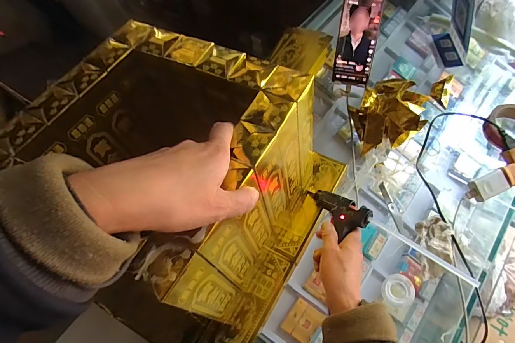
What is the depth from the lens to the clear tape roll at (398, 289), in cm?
47.4
